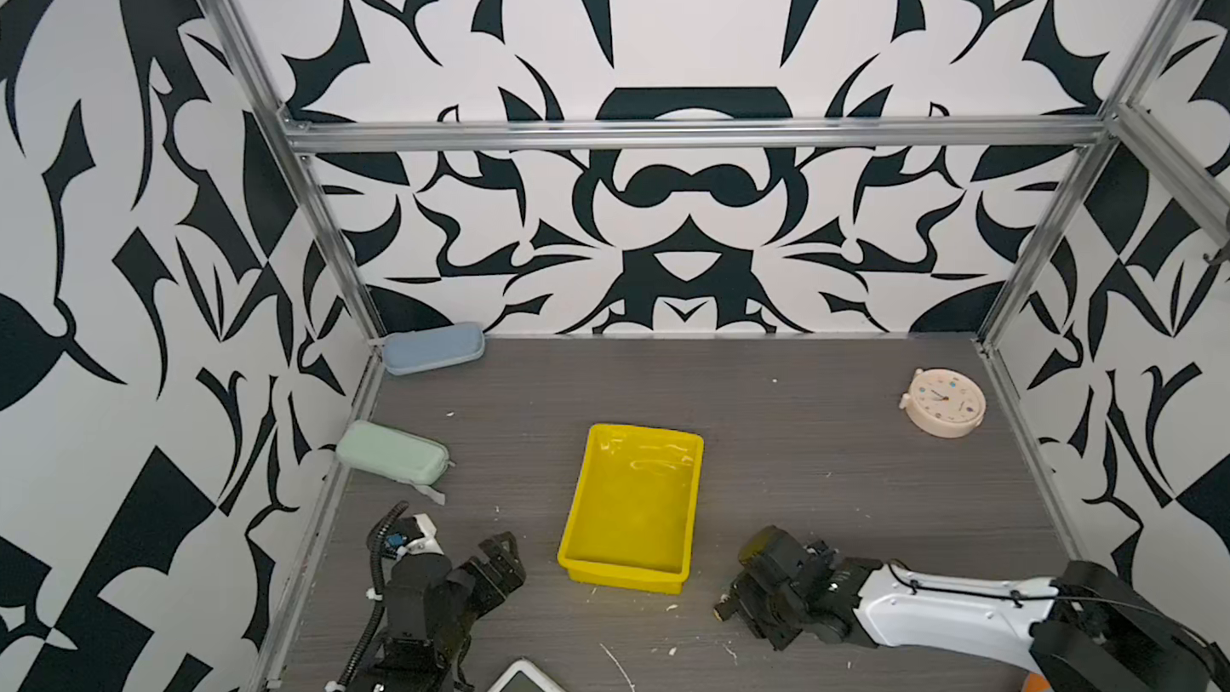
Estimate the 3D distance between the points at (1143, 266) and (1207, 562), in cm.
40.1
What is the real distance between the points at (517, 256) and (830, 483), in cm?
66.4
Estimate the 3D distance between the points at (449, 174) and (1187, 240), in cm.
104.0
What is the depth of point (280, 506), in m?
0.971
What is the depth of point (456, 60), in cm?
88.3
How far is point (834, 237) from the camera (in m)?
1.120
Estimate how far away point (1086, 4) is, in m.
0.848
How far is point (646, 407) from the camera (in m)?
1.158
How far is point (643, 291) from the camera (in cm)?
119.9
